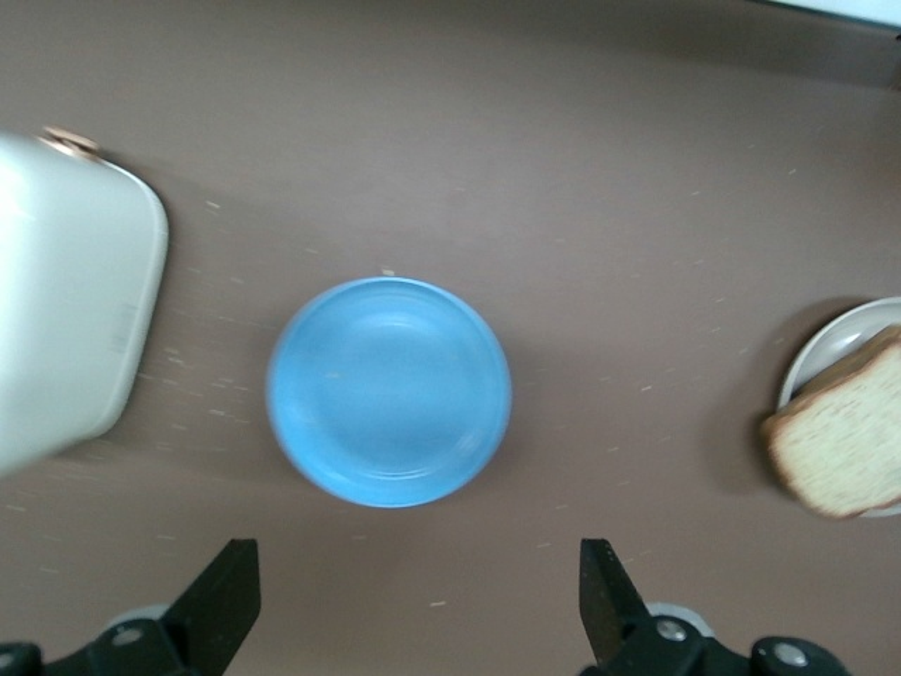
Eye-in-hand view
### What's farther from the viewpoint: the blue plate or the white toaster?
the blue plate

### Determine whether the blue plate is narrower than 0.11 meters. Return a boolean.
false

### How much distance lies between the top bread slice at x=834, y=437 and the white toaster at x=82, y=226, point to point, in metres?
0.594 meters

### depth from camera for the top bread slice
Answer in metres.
0.464 meters

